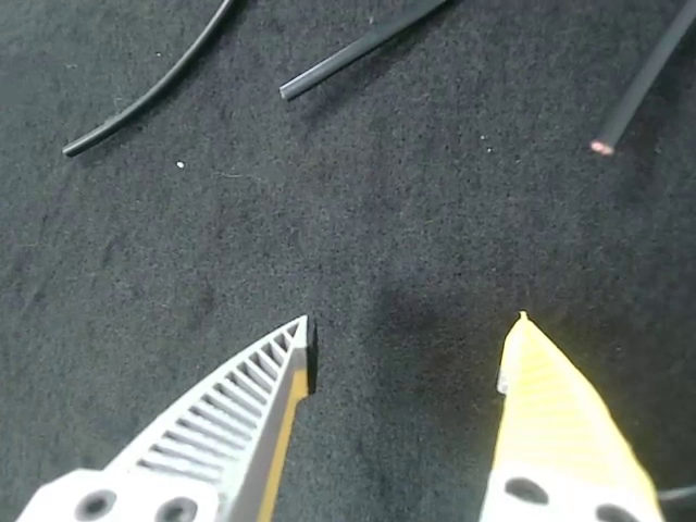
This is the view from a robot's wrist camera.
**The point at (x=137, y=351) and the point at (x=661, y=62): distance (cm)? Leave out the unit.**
17.5

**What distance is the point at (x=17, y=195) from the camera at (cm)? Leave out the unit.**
19.1

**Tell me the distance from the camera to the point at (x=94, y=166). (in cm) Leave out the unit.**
18.0

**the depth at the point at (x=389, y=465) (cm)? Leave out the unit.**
13.7

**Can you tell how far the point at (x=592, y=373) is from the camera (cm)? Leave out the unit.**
12.4

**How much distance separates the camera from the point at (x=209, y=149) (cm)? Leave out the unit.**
16.6

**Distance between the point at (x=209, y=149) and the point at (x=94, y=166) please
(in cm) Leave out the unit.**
4.8

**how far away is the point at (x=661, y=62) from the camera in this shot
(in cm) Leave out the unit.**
12.5

